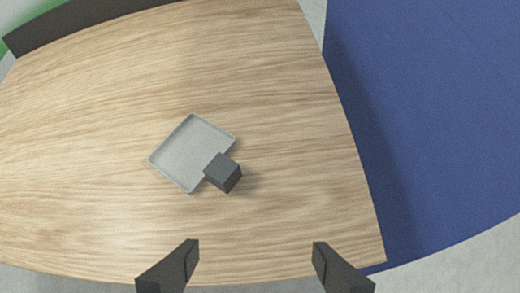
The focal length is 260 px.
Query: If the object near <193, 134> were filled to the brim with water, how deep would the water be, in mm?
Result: About 14 mm.
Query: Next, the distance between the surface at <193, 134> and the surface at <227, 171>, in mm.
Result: About 154 mm.
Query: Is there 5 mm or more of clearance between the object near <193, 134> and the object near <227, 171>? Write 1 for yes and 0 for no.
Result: 1
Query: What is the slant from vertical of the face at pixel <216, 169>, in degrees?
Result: About 90°.
